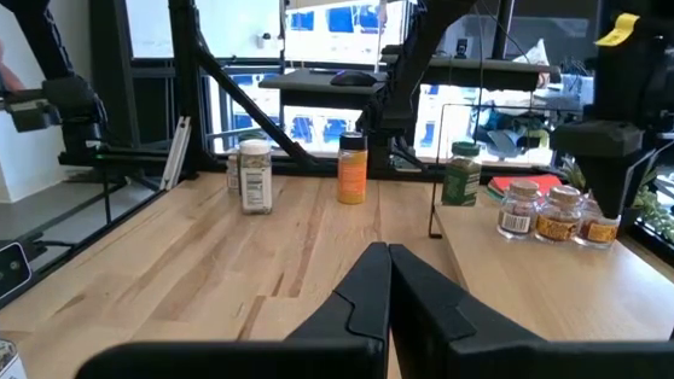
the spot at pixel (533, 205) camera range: 0.422 meters
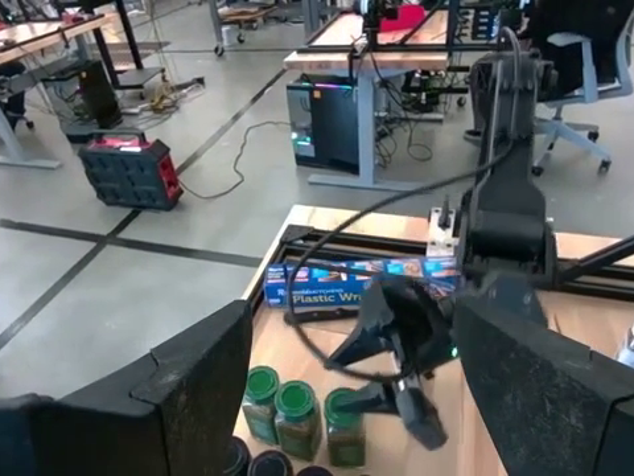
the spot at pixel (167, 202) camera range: 2.556 meters
